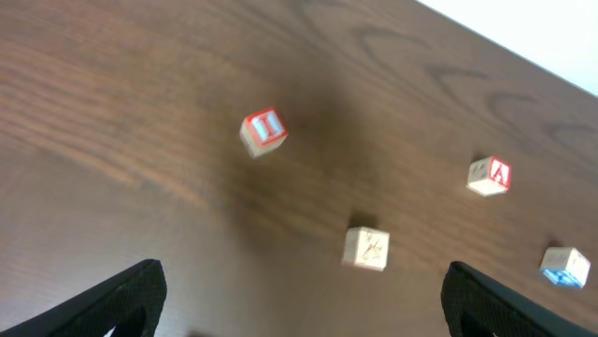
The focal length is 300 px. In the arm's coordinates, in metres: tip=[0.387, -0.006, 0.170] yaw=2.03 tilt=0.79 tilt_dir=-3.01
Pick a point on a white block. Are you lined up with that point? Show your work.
White block: pixel (366, 240)
Where the gripper would land if it went straight down: (233, 263)
Gap right in the image ≈ 0.112 m
Gap up in the image ≈ 0.021 m
Image right, in the arm's axes = (cos(yaw), sin(yaw)) = (cos(2.03), sin(2.03)) = (-0.443, 0.896)
Image up, in the arm's axes = (-sin(yaw), cos(yaw)) = (-0.896, -0.443)
Move = gap right × image right + gap up × image up = 0.112 × (-0.443, 0.896) + 0.021 × (-0.896, -0.443) = (-0.068, 0.091) m
New position = tip + move = (0.387, -0.006) + (-0.068, 0.091) = (0.319, 0.085) m
Distance to move = √((-0.068)² + 0.091²) = 0.114 m
Lined up (within 0.02 m)? 0.114 ≥ 0.02, so no
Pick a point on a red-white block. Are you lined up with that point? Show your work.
Red-white block: pixel (489, 179)
Where the gripper would land if it went straight down: (233, 263)
Gap right in the image ≈ 0.266 m
Gap up in the image ≈ 0.089 m
Image right, in the arm's axes = (cos(yaw), sin(yaw)) = (cos(2.03), sin(2.03)) = (-0.443, 0.896)
Image up, in the arm's axes = (-sin(yaw), cos(yaw)) = (-0.896, -0.443)
Move = gap right × image right + gap up × image up = 0.266 × (-0.443, 0.896) + 0.089 × (-0.896, -0.443) = (-0.198, 0.199) m
New position = tip + move = (0.387, -0.006) + (-0.198, 0.199) = (0.189, 0.193) m
Distance to move = √((-0.198)² + 0.199²) = 0.281 m
Lined up (within 0.02 m)? 0.281 ≥ 0.02, so no
